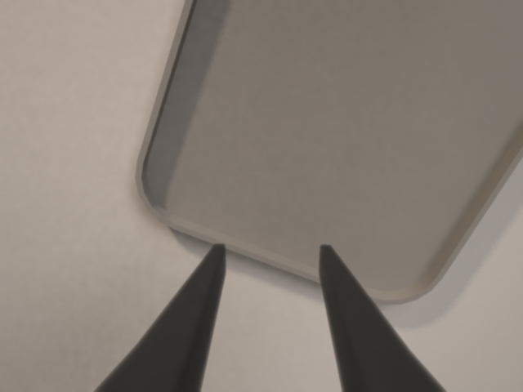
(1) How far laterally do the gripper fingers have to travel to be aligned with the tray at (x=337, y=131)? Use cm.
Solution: Right by 3.4 cm
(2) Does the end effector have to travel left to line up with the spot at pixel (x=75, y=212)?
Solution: Yes
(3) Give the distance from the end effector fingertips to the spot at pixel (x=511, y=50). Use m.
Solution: 0.165 m
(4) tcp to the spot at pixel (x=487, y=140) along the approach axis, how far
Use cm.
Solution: 10.4 cm
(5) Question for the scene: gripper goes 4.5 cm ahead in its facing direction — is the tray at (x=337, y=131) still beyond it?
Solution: Yes
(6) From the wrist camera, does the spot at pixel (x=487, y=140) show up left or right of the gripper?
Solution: Right
